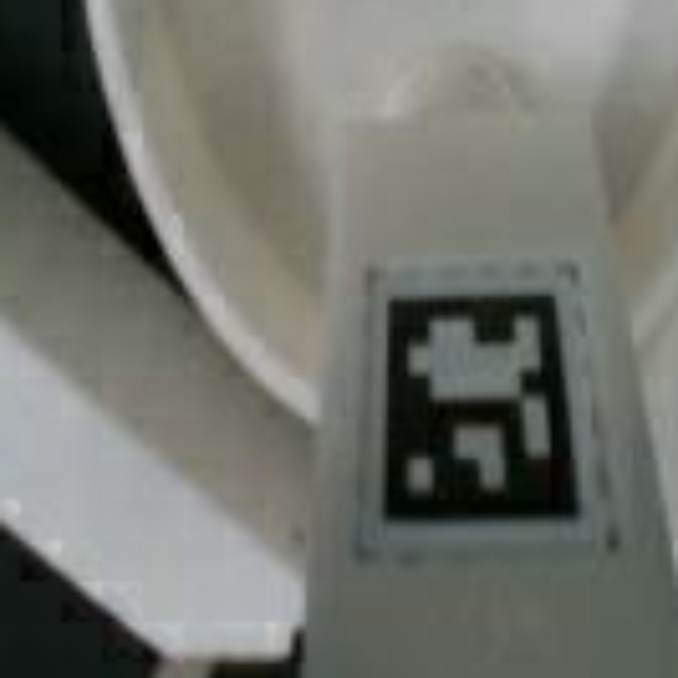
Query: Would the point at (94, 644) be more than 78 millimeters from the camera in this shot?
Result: yep
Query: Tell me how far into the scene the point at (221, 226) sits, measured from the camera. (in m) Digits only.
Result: 0.144
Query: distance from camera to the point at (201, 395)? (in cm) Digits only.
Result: 14.7
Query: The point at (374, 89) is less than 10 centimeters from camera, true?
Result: nope
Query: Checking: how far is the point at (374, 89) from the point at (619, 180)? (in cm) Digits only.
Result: 4.4
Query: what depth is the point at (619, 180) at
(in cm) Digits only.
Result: 13.7
